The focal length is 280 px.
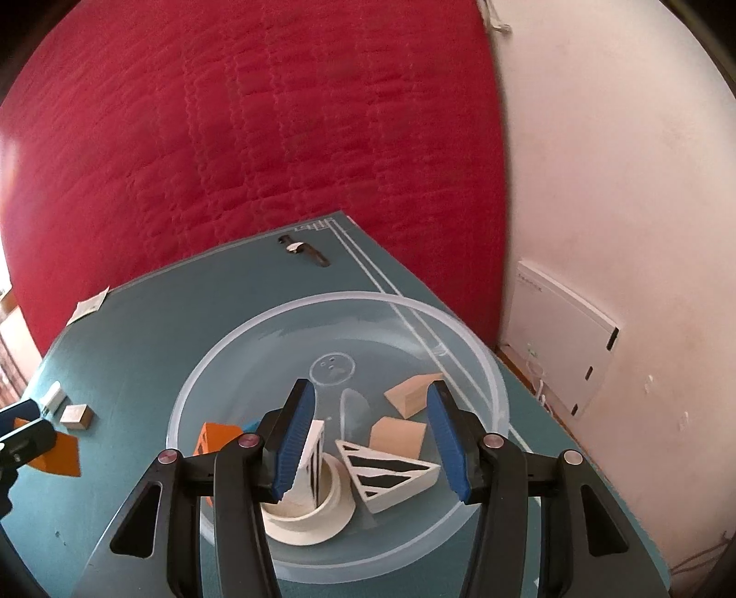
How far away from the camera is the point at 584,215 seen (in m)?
0.497

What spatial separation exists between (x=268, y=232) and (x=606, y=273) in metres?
0.778

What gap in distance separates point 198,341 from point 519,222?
2.772 ft

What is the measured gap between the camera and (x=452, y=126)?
58.2 cm

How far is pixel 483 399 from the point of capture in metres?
0.174

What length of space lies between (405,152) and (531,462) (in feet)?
2.211

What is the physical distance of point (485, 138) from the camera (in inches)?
24.22

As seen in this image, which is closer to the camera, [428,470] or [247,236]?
[428,470]

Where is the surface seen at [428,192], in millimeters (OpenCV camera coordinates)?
(149, -300, 655)

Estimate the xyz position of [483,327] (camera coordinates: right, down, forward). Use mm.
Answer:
(401, 51, 940)

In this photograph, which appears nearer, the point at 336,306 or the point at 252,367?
the point at 252,367

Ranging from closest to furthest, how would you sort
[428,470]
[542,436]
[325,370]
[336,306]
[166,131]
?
[428,470] < [542,436] < [325,370] < [336,306] < [166,131]

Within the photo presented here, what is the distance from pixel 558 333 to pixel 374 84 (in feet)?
2.605

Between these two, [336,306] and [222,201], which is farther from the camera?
[222,201]

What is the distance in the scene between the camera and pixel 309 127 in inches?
20.09

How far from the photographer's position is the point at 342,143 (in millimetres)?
547

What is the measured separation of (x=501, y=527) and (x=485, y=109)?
84.1cm

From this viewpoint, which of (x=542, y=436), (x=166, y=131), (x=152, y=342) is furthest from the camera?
(x=166, y=131)

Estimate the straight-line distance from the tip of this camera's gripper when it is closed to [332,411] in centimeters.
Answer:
7.4

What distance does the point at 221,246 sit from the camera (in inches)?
22.06

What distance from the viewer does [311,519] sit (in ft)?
0.370

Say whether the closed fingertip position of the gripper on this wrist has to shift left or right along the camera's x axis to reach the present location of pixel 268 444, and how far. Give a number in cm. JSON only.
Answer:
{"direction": "left", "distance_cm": 3.1}

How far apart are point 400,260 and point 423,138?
1.049 ft

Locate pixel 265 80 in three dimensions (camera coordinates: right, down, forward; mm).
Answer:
(-221, -497, 427)

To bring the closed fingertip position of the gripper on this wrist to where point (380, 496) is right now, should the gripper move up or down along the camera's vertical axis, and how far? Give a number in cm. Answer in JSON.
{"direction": "down", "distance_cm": 5.0}

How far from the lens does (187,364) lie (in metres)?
0.253

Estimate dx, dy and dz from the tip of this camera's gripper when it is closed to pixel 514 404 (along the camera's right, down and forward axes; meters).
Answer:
(0.101, 0.028, 0.045)
